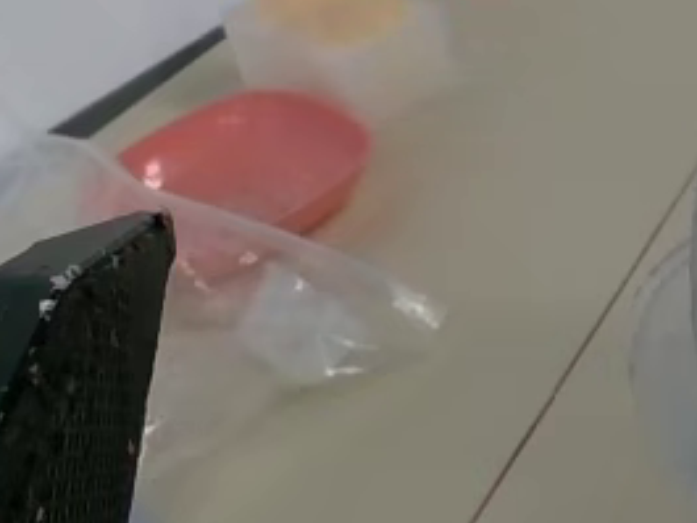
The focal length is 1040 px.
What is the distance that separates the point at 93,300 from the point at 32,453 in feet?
0.049

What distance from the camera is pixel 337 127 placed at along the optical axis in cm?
54.1

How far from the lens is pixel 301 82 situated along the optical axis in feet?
1.942

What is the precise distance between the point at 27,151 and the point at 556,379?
27.5 cm

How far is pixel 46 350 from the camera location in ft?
0.236

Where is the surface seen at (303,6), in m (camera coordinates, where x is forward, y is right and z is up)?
(0.580, -0.025, 0.145)

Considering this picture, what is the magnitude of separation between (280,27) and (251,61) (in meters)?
0.050

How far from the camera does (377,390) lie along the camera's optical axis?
41.9 cm

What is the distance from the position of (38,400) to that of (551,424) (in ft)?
1.079

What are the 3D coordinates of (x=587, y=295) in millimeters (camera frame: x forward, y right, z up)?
(432, 100, -14)

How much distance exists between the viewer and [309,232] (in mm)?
513

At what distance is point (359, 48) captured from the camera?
557 mm

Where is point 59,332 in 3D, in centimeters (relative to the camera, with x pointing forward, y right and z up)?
(7.5, -2.0, -0.5)

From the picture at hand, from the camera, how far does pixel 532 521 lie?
1.151 feet

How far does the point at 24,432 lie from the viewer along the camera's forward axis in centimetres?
6.8

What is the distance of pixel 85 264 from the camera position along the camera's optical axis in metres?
0.082
